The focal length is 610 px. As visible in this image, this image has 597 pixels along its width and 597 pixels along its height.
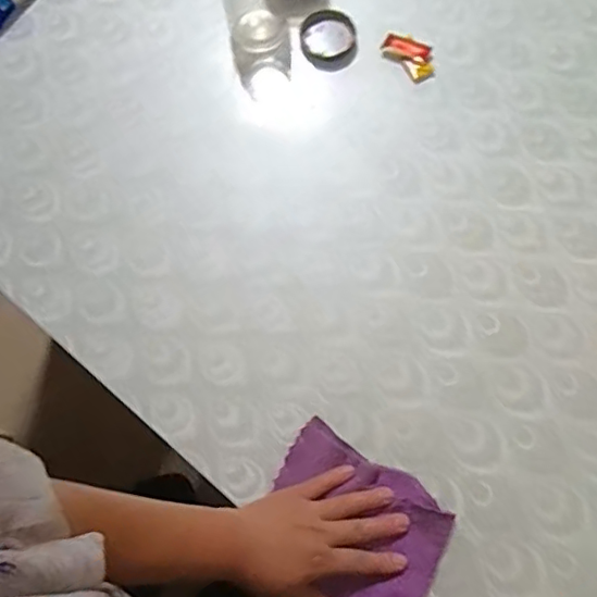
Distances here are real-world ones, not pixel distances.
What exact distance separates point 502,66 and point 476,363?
0.351 m

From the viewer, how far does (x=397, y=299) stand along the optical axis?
2.069ft

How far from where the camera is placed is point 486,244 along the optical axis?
637 millimetres

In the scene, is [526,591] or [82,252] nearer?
[526,591]

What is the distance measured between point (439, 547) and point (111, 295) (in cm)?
40.6

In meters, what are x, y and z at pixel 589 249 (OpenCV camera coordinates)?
(0.304, -0.051, 0.630)

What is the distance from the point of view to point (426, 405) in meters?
0.592

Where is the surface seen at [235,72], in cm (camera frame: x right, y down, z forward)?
(-7.4, -26.6, 74.3)

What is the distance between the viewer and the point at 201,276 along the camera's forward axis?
654 millimetres

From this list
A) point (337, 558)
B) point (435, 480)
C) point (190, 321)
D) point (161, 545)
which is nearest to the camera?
point (161, 545)

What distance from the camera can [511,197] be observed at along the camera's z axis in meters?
0.652

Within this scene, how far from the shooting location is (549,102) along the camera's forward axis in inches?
27.17

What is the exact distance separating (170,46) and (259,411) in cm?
45.1

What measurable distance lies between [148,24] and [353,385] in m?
0.495

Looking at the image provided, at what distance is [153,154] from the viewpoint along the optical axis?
705 mm

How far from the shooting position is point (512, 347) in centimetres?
60.0

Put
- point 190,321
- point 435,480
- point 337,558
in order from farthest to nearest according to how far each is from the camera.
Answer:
point 190,321, point 435,480, point 337,558

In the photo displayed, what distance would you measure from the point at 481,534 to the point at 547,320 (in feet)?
0.722

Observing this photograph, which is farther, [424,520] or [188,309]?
[188,309]

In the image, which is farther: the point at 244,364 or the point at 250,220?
the point at 250,220

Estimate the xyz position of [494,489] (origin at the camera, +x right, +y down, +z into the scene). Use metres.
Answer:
(0.185, 0.181, 0.564)

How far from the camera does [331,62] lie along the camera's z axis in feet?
2.386

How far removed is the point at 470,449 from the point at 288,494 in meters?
0.179
